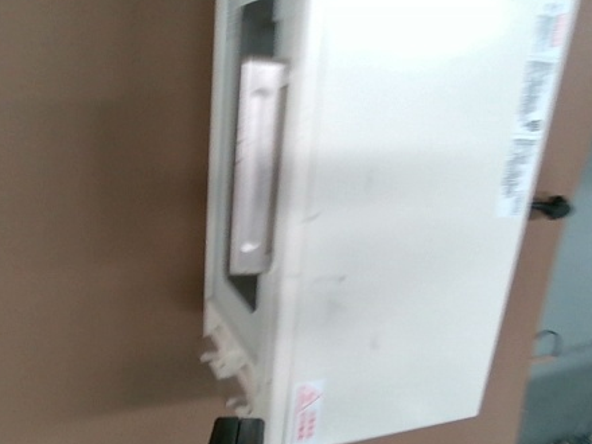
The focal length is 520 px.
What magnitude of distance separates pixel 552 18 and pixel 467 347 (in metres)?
0.247

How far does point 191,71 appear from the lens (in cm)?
47.3

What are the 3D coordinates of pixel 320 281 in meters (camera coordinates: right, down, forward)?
(0.016, 0.040, 0.342)

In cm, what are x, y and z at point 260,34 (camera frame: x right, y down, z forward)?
(-2.5, -12.9, 36.7)

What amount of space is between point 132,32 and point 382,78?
0.784 feet

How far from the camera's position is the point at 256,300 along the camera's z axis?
15.04 inches

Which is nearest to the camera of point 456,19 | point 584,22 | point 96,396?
point 456,19

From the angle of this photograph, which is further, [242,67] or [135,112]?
[135,112]

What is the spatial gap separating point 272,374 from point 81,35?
313 millimetres

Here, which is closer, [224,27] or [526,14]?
[526,14]

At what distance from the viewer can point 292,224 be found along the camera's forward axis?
322 millimetres

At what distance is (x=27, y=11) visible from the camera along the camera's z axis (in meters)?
0.408

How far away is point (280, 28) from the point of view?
1.075 ft

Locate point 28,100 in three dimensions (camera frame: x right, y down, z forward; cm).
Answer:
(-21.9, -10.0, 42.3)

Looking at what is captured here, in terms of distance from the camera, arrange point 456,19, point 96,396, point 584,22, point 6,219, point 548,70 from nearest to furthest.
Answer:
point 456,19
point 548,70
point 6,219
point 96,396
point 584,22

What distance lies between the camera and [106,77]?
44.4 cm

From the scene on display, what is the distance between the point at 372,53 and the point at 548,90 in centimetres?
14.9

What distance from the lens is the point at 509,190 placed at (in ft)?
1.274

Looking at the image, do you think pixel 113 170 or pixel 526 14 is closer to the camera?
pixel 526 14

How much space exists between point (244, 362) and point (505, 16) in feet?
1.004

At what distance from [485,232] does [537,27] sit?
142 millimetres

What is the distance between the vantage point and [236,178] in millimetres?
325

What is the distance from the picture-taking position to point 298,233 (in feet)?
1.066
